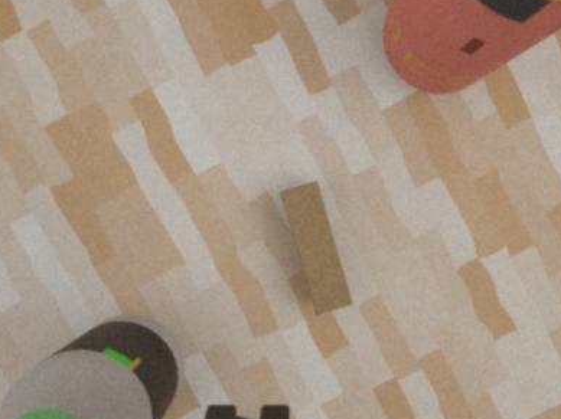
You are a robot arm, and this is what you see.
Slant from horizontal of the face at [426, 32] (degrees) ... 90
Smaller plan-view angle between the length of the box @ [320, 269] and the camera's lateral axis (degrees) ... 74
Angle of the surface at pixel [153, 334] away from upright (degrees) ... 0
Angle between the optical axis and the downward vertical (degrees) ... 2
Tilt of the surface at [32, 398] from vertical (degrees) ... 31
